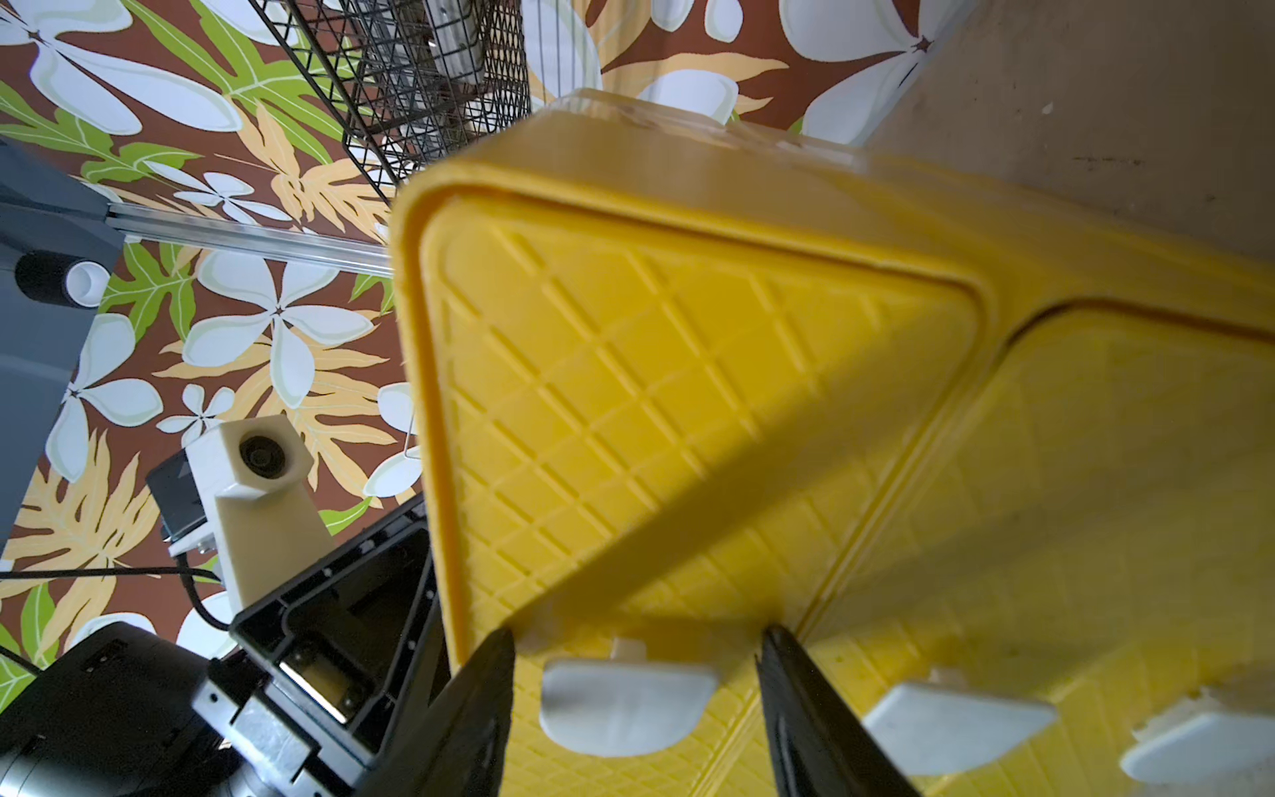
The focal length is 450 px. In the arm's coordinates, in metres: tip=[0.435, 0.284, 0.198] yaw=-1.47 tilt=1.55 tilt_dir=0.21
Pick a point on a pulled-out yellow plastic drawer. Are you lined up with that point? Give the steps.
Pulled-out yellow plastic drawer: pixel (834, 391)
Spot straight below the gripper: (698, 659)
Offset right in the picture ≈ 0.065 m
Offset up in the picture ≈ -0.001 m
Picture right, in the arm's axes = (cos(yaw), sin(yaw)) = (cos(-1.47), sin(-1.47)) = (0.101, -0.995)
Picture up, in the arm's axes = (-sin(yaw), cos(yaw)) = (0.995, 0.101)
Move = offset right × picture right + offset up × picture up = 0.065 × (0.101, -0.995) + (-0.001) × (0.995, 0.101) = (0.006, -0.065) m
Goal = tip + move = (0.435, 0.284) + (0.006, -0.065) = (0.441, 0.219) m
Distance to move = √(0.006² + (-0.065)²) = 0.065 m
Lined up (within 0.02 m)? 0.065 ≥ 0.02, so no
